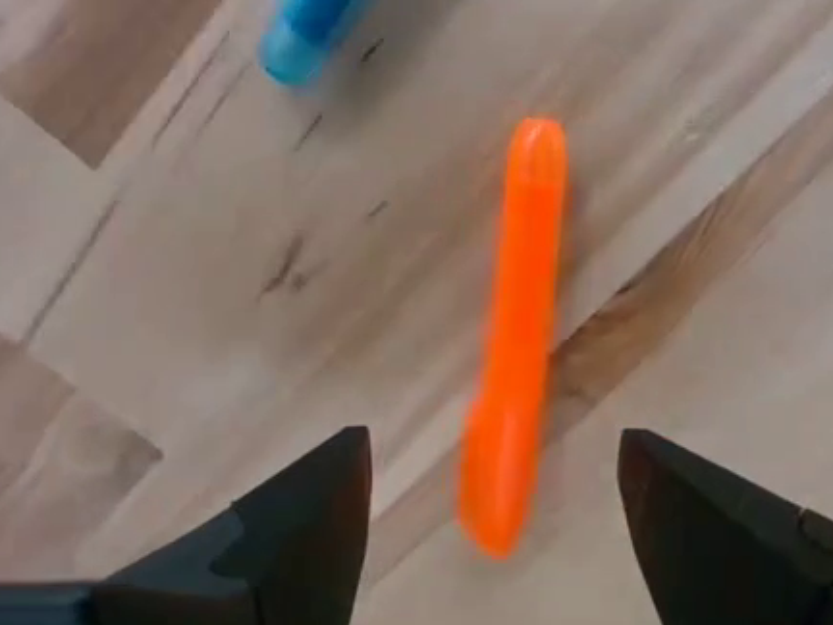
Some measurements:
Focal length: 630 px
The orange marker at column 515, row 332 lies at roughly 12.0 centimeters from the camera.
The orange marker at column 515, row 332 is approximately 1.2 centimeters in width.
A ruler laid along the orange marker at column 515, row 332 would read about 8.9 centimeters.
